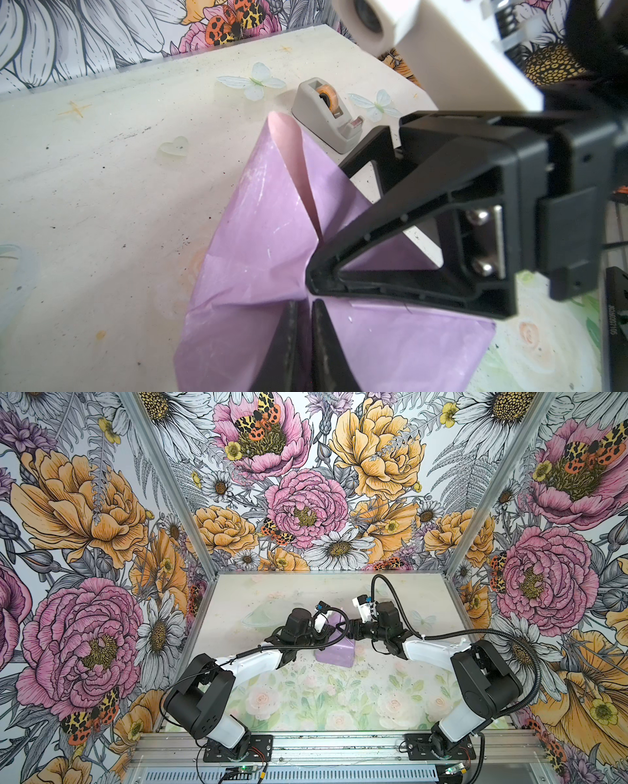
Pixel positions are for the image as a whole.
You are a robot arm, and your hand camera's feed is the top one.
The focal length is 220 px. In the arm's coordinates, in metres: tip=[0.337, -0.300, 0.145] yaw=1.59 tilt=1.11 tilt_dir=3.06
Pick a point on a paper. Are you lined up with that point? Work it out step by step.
Paper: pixel (259, 238)
Going straight down, the gripper lands at: (275, 341)
Offset right in the picture ~ -0.022 m
Offset up in the picture ~ 0.029 m
Picture right, in the arm's axes = (cos(yaw), sin(yaw)) = (cos(1.59), sin(1.59)) = (-0.019, 1.000)
Picture up, in the arm's axes = (-sin(yaw), cos(yaw)) = (-1.000, -0.019)
Move = offset right * picture right + offset up * picture up = -0.022 * (-0.019, 1.000) + 0.029 * (-1.000, -0.019) = (-0.029, -0.023) m
New position = tip + move = (0.337, -0.300) + (-0.029, -0.023) = (0.308, -0.323) m
Distance to move = sqrt((-0.029)**2 + (-0.023)**2) = 0.037 m
Lined up (within 0.02 m)? 0.037 >= 0.02, so no
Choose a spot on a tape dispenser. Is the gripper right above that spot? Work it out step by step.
Tape dispenser: pixel (326, 115)
Going straight down, the gripper lands at: (275, 341)
Offset right in the picture ~ 0.054 m
Offset up in the picture ~ 0.264 m
Picture right, in the arm's axes = (cos(yaw), sin(yaw)) = (cos(1.59), sin(1.59)) = (-0.019, 1.000)
Picture up, in the arm's axes = (-sin(yaw), cos(yaw)) = (-1.000, -0.019)
Move = offset right * picture right + offset up * picture up = 0.054 * (-0.019, 1.000) + 0.264 * (-1.000, -0.019) = (-0.265, 0.049) m
New position = tip + move = (0.337, -0.300) + (-0.265, 0.049) = (0.072, -0.251) m
Distance to move = sqrt((-0.265)**2 + 0.049**2) = 0.269 m
Lined up (within 0.02 m)? 0.269 >= 0.02, so no
